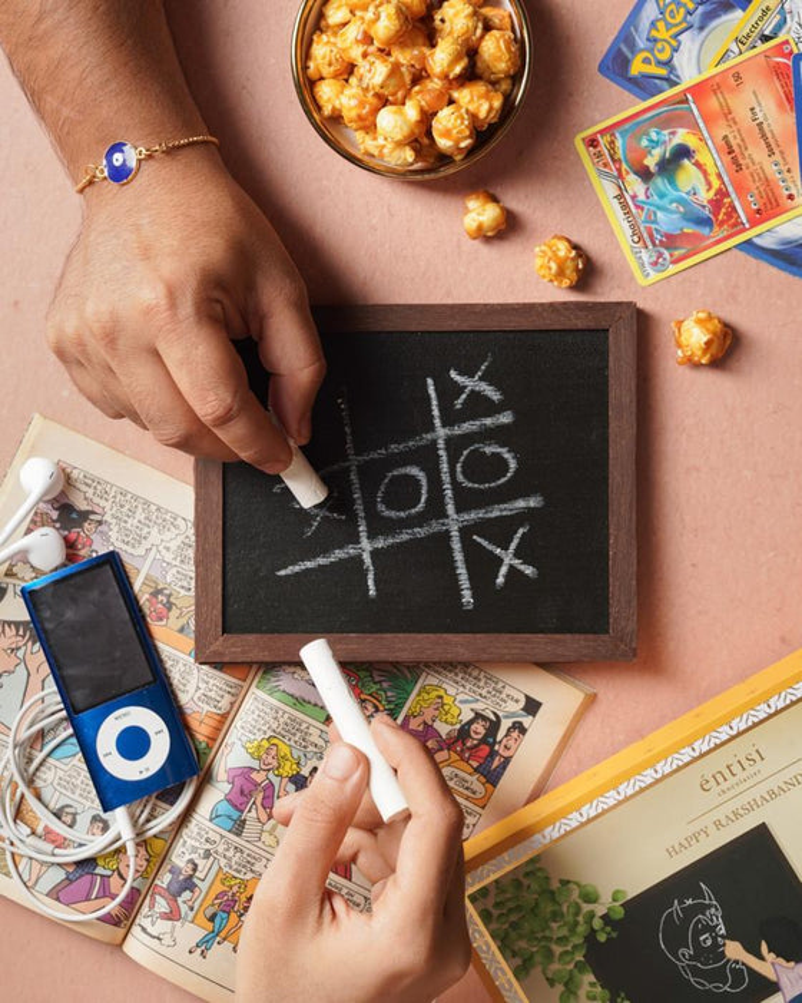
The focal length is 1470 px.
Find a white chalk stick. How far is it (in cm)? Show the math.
Position in the image: (354, 727)
Edge pixels: (310, 642), (400, 816)
Span in the image = √((400 - 310)² + (816 - 642)²) = 196 px
Real span ≈ 6.9 cm
Depth = focal length × real span / span in the image = 1470 × 6.9 / 196 = 51.8 cm
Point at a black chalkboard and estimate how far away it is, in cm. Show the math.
Position in the image: (438, 489)
Edge pixels: (215, 613), (632, 377)
Span in the image = √((632 - 215)² + (613 - 377)²) = 479 px
Real span ≈ 18.4 cm
Depth = focal length × real span / span in the image = 1470 × 18.4 / 479 = 56.5 cm
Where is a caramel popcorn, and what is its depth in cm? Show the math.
Position in the image: (701, 338)
Edge pixels: (678, 350), (728, 327)
Span in the image = √((728 - 678)² + (350 - 327)²) = 55 px
Real span ≈ 2.1 cm
Depth = focal length × real span / span in the image = 1470 × 2.1 / 55 = 56.1 cm
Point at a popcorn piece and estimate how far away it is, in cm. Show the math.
Position in the image: (387, 149)
Edge pixels: (357, 138), (416, 159)
Span in the image = √((416 - 357)² + (159 - 138)²) = 63 px
Real span ≈ 2.3 cm
Depth = focal length × real span / span in the image = 1470 × 2.3 / 63 = 53.7 cm
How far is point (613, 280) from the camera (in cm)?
57.0
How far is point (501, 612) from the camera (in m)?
0.561
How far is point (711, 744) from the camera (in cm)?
57.3
